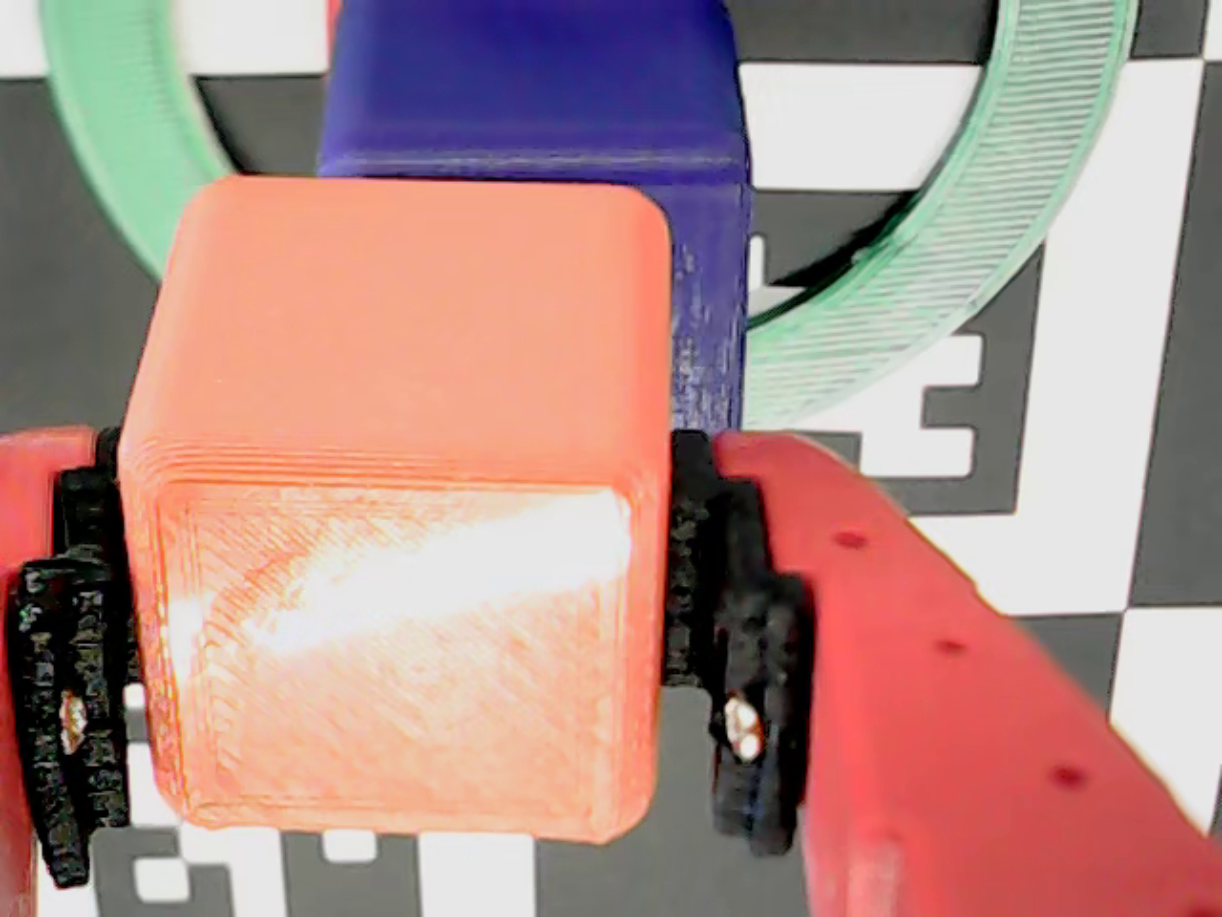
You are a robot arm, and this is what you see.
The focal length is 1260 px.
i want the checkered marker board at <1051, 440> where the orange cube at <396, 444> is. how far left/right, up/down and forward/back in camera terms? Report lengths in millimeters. 100 mm left / 1 mm down / 141 mm back.
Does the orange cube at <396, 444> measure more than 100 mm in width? No.
